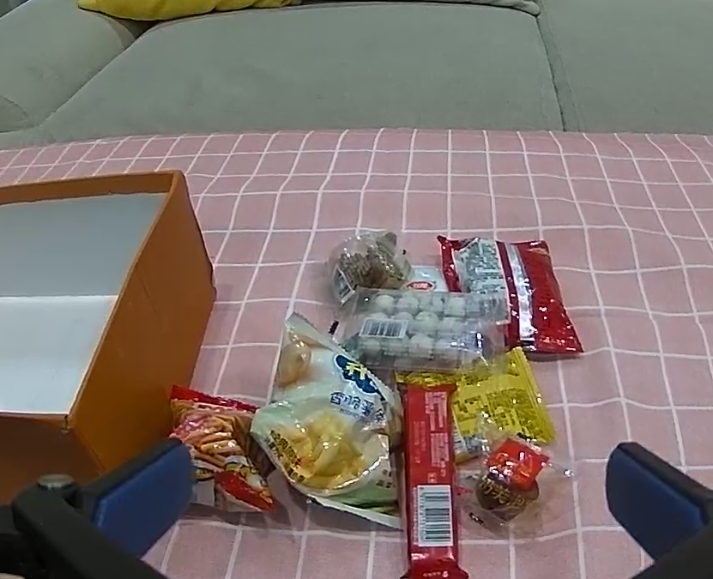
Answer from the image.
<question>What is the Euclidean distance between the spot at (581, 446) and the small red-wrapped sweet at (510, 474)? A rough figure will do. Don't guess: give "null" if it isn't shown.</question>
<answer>I get 73 millimetres.</answer>
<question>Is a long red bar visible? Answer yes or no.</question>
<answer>yes</answer>
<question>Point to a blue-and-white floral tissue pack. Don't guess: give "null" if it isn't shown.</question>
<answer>null</answer>
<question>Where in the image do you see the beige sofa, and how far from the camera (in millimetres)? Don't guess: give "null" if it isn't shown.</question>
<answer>(411, 60), 823 millimetres</answer>
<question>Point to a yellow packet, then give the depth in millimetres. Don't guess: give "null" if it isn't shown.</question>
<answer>(500, 401), 387 millimetres</answer>
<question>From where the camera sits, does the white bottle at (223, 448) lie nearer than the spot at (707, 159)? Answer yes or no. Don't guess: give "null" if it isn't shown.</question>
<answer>null</answer>
